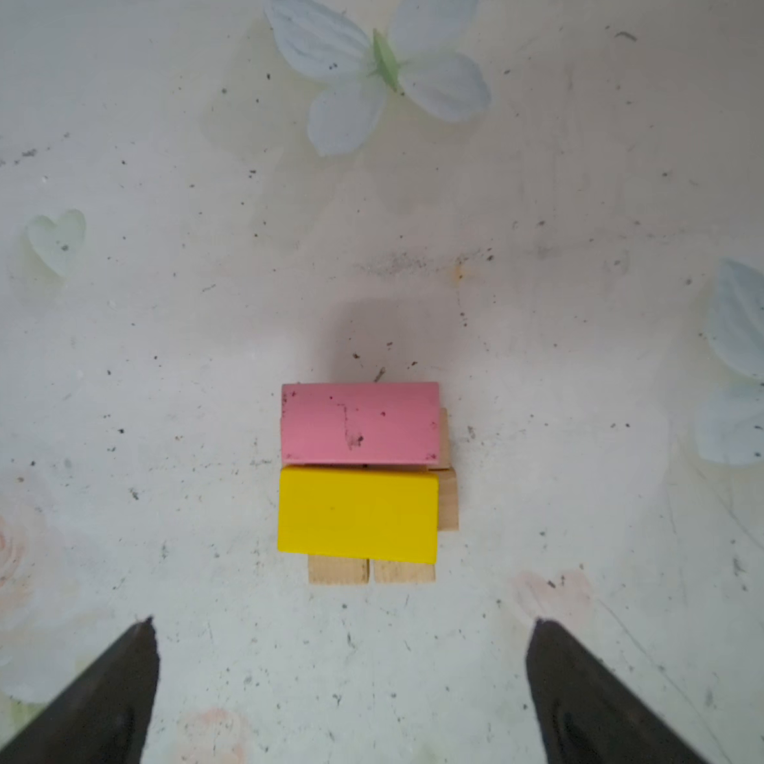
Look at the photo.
How far is the pink block near (345, 422) from where the fingertips are in meters?
=> 0.082
Advance the TCP 0.03 m along its approach direction: would it remain short of the yellow block near (358, 514)? Write 1 for yes and 0 for no.
=> 1
gripper axis vs the yellow block near (358, 514): inside 0.01 m? Write 1 for yes and 0 for no.
=> 0
